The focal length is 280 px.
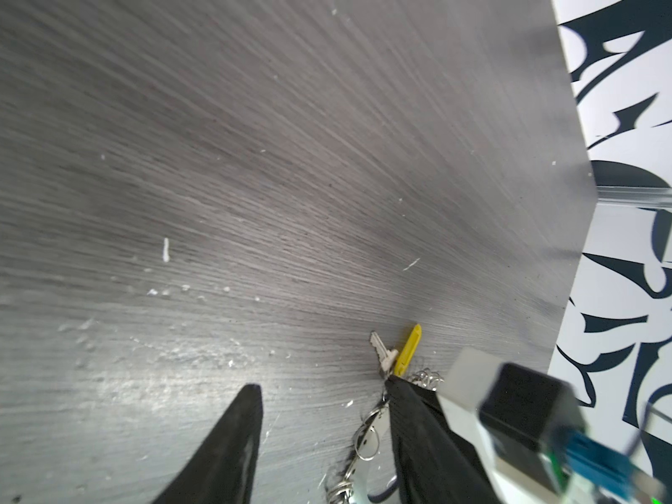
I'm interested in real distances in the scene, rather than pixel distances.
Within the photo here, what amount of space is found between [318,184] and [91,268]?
113 millimetres

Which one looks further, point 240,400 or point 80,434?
point 80,434

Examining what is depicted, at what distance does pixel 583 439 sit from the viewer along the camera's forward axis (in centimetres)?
11.2

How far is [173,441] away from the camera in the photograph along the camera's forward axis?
14.1cm

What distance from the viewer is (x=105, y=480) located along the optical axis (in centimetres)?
12.4

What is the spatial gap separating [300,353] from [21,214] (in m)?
0.145

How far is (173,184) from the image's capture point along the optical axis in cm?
11.7

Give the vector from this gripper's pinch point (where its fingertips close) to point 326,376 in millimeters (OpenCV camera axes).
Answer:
(-2, 36, 109)

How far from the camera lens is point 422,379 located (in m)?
0.300

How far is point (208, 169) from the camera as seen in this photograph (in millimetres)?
125

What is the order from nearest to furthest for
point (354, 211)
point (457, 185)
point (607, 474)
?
point (607, 474) → point (354, 211) → point (457, 185)

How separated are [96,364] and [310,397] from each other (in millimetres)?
127

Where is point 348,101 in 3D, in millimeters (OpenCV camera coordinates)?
(7, -86, 168)

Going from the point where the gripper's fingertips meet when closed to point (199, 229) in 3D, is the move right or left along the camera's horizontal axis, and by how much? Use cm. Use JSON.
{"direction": "left", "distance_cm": 5.8}

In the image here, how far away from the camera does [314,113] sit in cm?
15.5

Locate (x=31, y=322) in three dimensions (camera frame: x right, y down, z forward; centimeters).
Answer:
(-11.0, 2.4, 9.7)

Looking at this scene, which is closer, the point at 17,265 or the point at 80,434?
the point at 17,265

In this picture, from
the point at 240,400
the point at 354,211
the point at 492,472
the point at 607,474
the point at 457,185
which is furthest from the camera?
the point at 457,185

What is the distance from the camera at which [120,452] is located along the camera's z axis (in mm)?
126

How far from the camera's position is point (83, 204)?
0.100 metres

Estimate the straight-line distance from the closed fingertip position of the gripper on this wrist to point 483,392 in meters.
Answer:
0.077

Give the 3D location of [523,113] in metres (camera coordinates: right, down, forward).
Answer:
(0.222, -0.155, 0.339)

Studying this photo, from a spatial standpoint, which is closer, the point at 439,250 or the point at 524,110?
the point at 439,250

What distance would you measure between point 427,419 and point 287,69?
0.496ft

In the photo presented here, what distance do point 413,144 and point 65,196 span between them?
206 millimetres

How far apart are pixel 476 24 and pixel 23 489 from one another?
38.4 centimetres

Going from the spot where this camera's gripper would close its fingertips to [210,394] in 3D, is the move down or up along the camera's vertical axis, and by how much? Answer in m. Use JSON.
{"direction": "down", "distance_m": 0.023}
